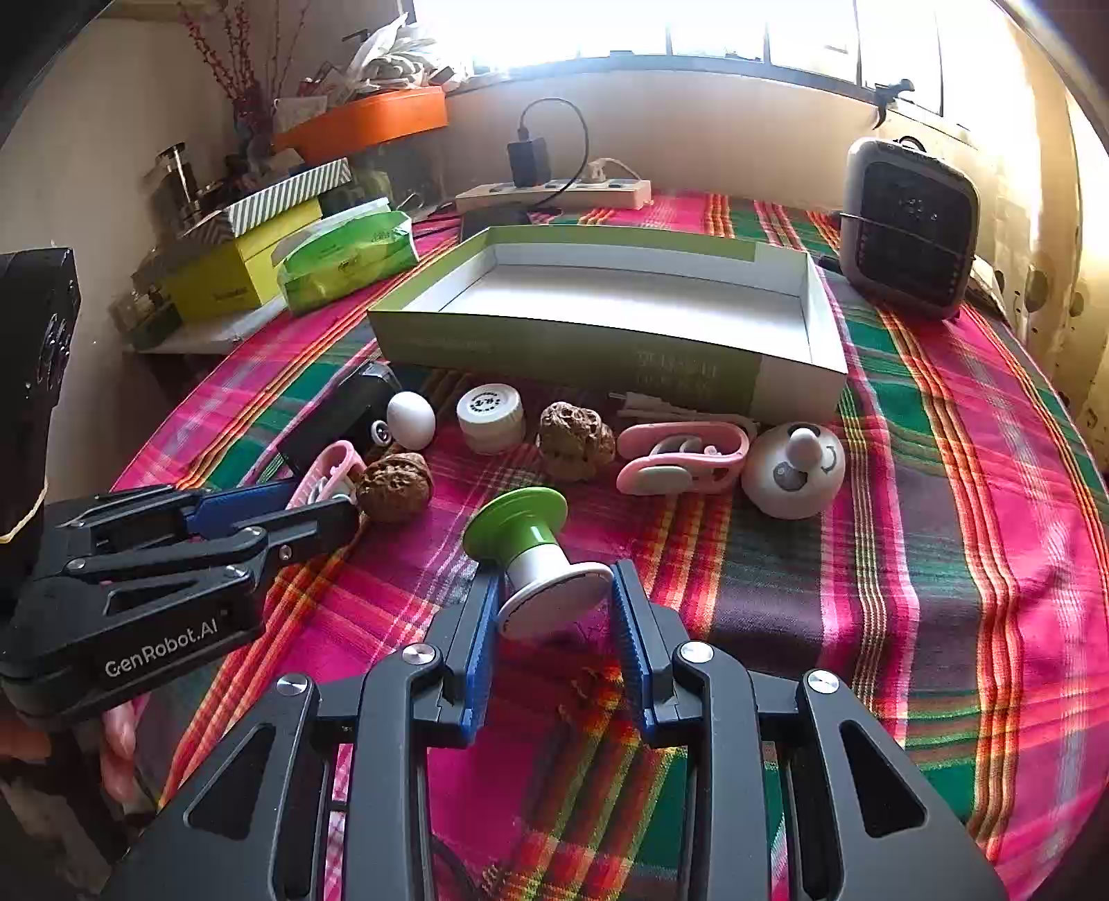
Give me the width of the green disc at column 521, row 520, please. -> ~0.016 m
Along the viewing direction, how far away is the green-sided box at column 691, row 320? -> ~0.230 m
